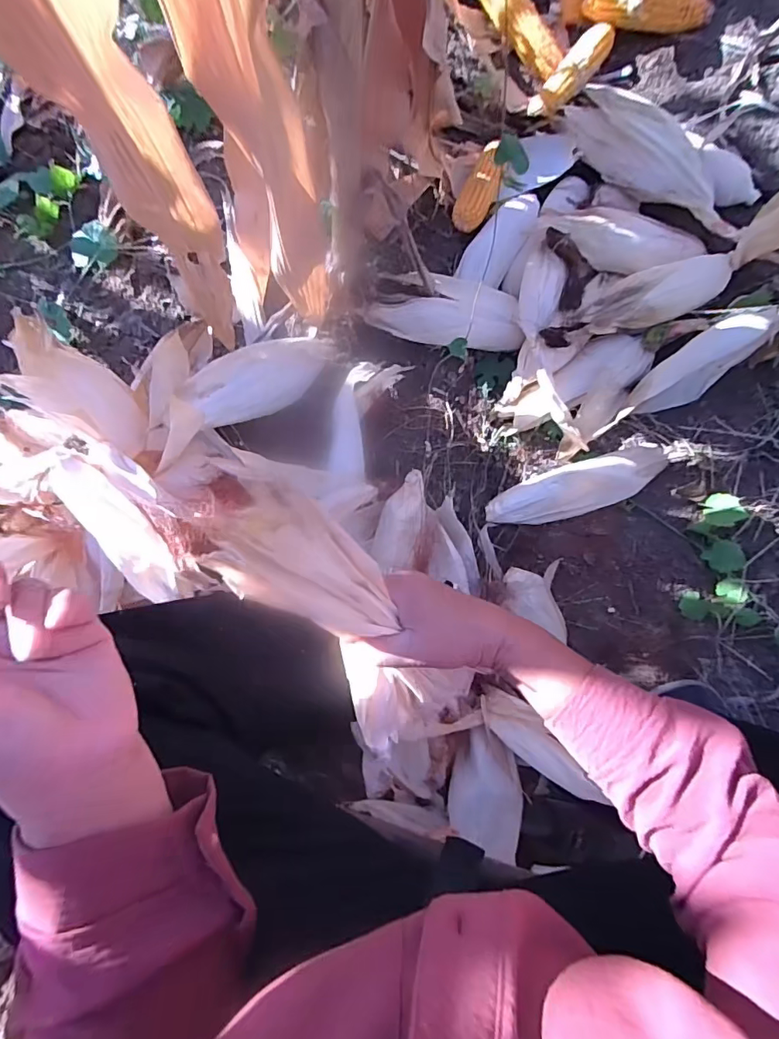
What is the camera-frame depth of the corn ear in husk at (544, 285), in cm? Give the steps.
Edge pixels: (550, 249), (527, 340)
Physical span across the view ~ 13.1 cm
Apparent span = sqrt((550 - 527)**2 + (340 - 249)**2) = 94 px
Focal length ~ 490 px
Distance = focal length * physical span / apparent span = 490 * 13.1 / 94 = 68.3 cm
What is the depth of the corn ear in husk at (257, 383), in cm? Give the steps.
Edge pixels: (182, 399), (334, 349)
Physical span across the view ~ 21.2 cm
Apparent span = sqrt((334 - 182)**2 + (399 - 349)**2) = 160 px
Distance = focal length * physical span / apparent span = 490 * 21.2 / 160 = 64.9 cm
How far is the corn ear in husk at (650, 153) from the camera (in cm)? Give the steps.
Edge pixels: (571, 138), (734, 228)
Physical span across the view ~ 25.4 cm
Apparent span = sqrt((734 - 571)**2 + (228 - 138)**2) = 186 px
Distance = focal length * physical span / apparent span = 490 * 25.4 / 186 = 66.9 cm
